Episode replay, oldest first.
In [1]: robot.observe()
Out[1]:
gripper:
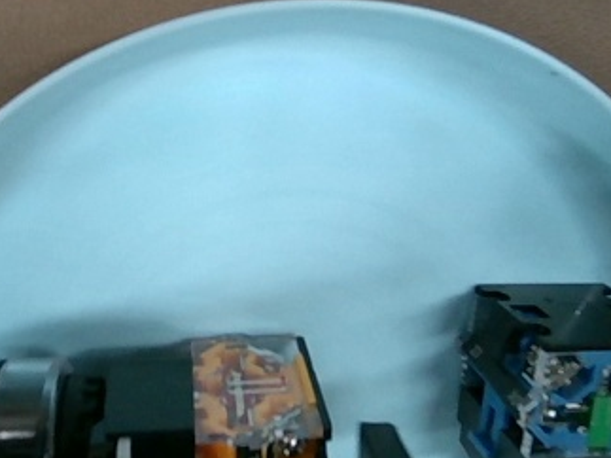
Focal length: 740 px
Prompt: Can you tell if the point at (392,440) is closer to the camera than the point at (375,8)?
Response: no

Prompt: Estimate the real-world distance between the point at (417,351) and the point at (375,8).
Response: about 8.1 centimetres

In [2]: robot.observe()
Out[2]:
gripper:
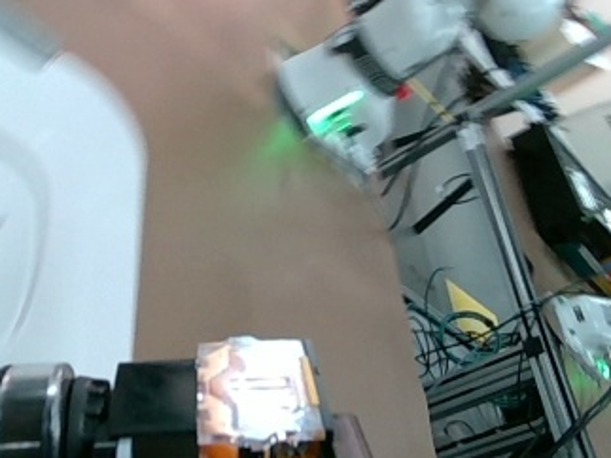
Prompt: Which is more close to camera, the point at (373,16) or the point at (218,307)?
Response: the point at (218,307)

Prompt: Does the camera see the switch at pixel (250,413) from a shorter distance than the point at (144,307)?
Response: yes

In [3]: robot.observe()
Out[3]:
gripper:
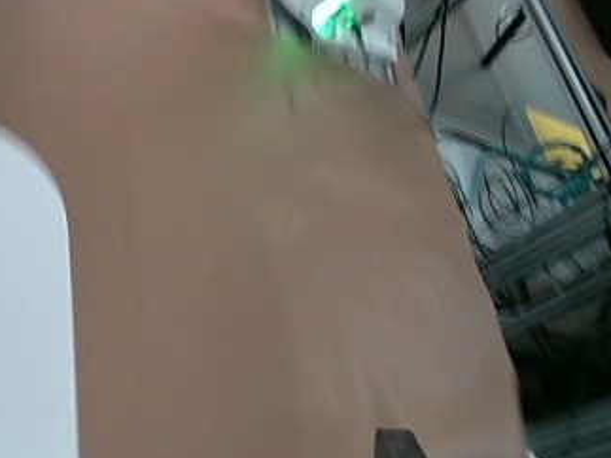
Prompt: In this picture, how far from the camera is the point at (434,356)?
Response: about 82.4 centimetres

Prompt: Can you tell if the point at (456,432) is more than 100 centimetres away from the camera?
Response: no

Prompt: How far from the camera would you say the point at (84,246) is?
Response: about 60.3 centimetres

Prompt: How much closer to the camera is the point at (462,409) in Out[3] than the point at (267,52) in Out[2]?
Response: 35.7 centimetres

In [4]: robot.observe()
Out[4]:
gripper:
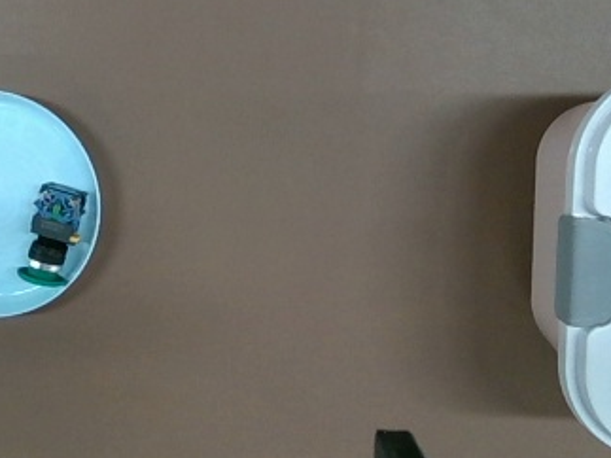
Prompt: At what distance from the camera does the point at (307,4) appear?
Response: about 56.2 centimetres

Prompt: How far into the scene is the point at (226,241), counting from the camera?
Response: about 59.3 centimetres

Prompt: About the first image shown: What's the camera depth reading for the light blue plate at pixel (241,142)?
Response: about 14.6 centimetres

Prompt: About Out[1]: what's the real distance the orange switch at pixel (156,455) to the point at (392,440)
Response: about 4.7 centimetres

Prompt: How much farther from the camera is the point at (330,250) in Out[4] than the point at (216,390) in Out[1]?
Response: 45.4 centimetres

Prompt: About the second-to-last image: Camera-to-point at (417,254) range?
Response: about 90.1 centimetres

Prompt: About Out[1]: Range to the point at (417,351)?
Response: about 17.3 centimetres

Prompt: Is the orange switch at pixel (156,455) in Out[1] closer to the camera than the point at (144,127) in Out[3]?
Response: yes

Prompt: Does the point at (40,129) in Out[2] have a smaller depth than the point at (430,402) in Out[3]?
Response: yes

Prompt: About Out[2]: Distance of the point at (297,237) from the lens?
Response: about 95.1 centimetres

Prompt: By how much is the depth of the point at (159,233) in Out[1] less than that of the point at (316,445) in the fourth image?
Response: 47.7 centimetres

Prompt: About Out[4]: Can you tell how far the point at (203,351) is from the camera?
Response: about 60.8 centimetres

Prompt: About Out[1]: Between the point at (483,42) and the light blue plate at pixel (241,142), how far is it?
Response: about 4.9 centimetres

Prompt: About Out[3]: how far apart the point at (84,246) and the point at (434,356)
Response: about 40.8 centimetres

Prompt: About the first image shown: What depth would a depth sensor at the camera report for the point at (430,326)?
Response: about 17.1 centimetres

